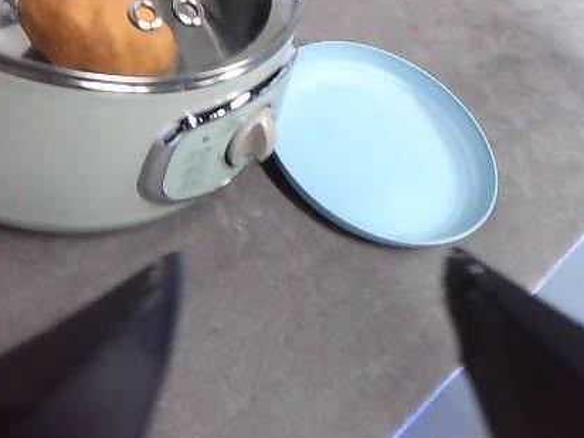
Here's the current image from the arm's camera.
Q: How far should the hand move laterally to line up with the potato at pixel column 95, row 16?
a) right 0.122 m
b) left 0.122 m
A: b
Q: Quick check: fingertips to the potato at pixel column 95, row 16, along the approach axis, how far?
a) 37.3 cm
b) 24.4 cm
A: b
